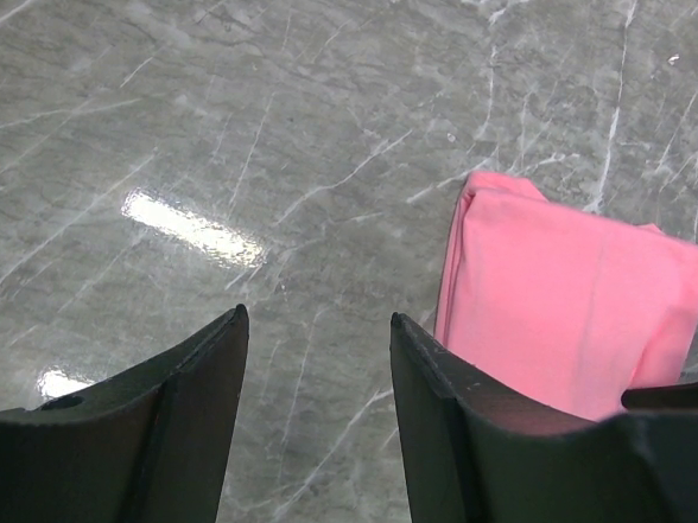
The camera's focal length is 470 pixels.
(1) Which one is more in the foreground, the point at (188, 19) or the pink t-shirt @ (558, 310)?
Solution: The point at (188, 19)
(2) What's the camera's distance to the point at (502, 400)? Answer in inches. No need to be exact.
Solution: 3 in
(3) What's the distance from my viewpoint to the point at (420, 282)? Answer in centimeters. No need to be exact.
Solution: 36 cm
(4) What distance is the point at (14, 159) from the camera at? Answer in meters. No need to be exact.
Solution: 0.29 m
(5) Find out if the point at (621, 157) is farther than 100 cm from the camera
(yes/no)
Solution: No
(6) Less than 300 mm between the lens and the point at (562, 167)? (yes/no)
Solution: No
